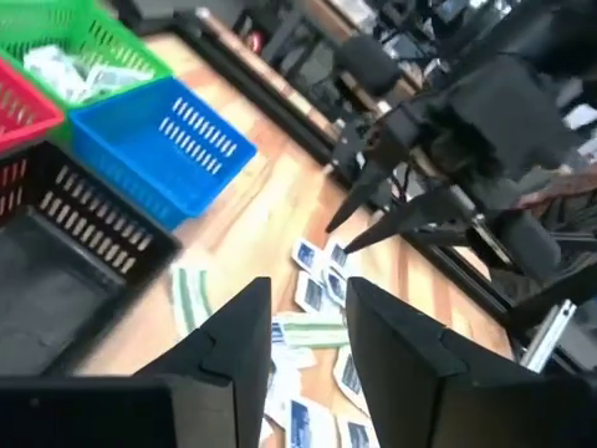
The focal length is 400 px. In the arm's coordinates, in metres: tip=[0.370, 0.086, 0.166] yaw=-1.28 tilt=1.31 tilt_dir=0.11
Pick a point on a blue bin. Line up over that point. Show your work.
Blue bin: pixel (159, 142)
Spot straight below the gripper: below the image
Gap right in the image ~ -0.052 m
Gap up in the image ~ 0.298 m
Image right, in the arm's axes = (cos(yaw), sin(yaw)) = (cos(-1.28), sin(-1.28)) = (0.287, -0.958)
Image up, in the arm's axes = (-sin(yaw), cos(yaw)) = (0.958, 0.287)
Move = gap right * image right + gap up * image up = -0.052 * (0.287, -0.958) + 0.298 * (0.958, 0.287) = (0.271, 0.135) m
Target = tip + move = (0.370, 0.086) + (0.271, 0.135) = (0.641, 0.221) m
Length of the move = sqrt(0.271**2 + 0.135**2) = 0.303 m
Lined up before moving (within 0.02 m)? 0.303 >= 0.02, so no
